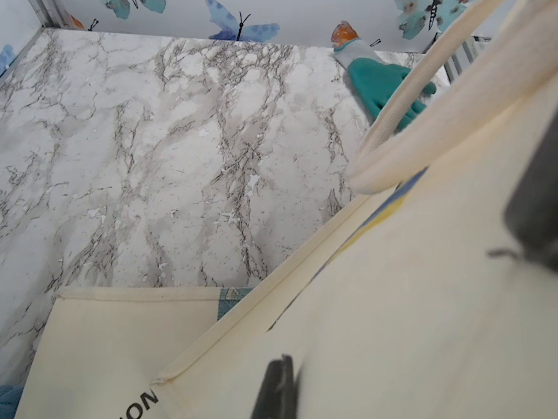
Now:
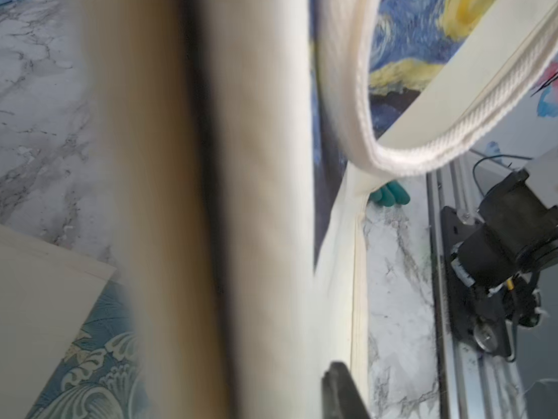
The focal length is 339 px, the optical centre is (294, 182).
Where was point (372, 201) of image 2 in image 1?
hidden
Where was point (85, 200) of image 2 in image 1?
[165, 237]
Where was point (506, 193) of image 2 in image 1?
moved
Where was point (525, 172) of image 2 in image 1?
moved
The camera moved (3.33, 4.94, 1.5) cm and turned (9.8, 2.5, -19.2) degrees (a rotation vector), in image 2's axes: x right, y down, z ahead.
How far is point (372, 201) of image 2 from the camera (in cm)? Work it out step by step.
Same point in image 1: hidden, so can't triangulate
Depth by eye: about 49.6 cm
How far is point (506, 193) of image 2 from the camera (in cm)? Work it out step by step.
Same point in image 1: it moved, so can't triangulate
Depth by eye: about 36.3 cm
